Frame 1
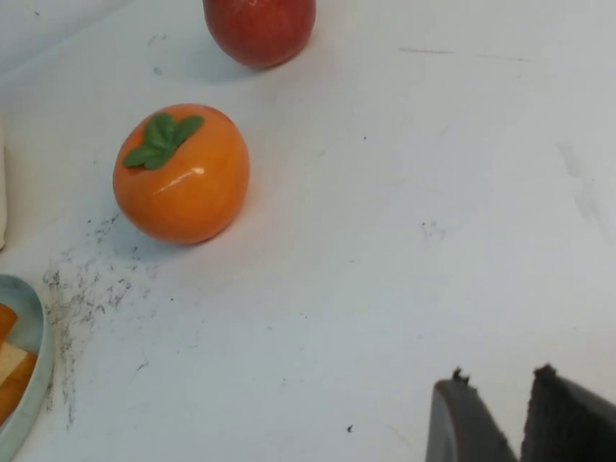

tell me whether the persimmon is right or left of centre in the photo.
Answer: left
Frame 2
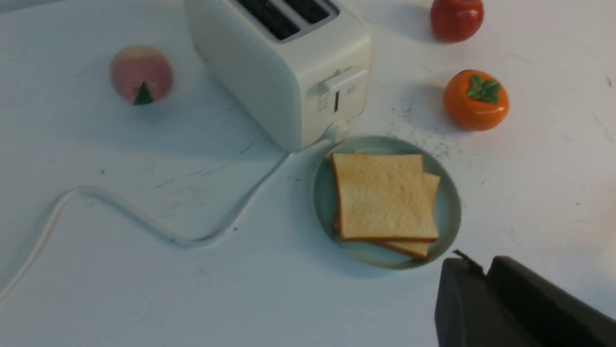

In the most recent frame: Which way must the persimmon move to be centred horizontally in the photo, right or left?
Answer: left
